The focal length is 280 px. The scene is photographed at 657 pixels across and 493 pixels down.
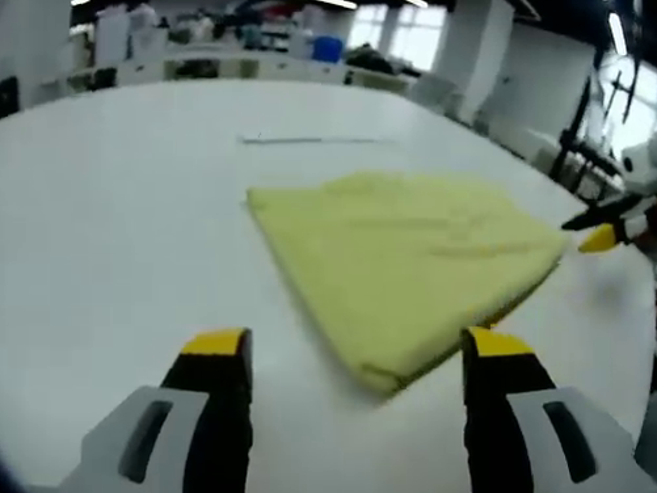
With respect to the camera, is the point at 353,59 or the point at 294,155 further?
the point at 353,59

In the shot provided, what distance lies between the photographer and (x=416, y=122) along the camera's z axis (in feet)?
2.169

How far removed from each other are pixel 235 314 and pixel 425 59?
5.695 m

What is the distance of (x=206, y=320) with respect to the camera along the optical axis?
15.2 cm

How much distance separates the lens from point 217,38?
420.1 centimetres

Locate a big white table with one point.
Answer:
[70, 235]

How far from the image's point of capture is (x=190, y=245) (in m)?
0.196

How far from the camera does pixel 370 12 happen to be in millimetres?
4668

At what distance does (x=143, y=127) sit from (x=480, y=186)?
1.825 feet

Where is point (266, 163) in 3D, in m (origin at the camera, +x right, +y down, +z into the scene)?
(-0.076, -0.098, 0.320)

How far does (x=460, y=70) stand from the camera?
3.364 meters

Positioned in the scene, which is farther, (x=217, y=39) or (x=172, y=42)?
(x=217, y=39)

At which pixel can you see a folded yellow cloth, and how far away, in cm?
[401,255], 22.3 cm

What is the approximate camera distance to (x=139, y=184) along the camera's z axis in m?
0.243

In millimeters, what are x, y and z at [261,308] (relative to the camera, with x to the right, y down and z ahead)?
(-42, 39, 167)

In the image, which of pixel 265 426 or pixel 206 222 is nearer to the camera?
pixel 265 426

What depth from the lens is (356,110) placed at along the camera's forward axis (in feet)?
2.060

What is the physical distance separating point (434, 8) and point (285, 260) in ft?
20.028

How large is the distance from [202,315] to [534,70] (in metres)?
5.446
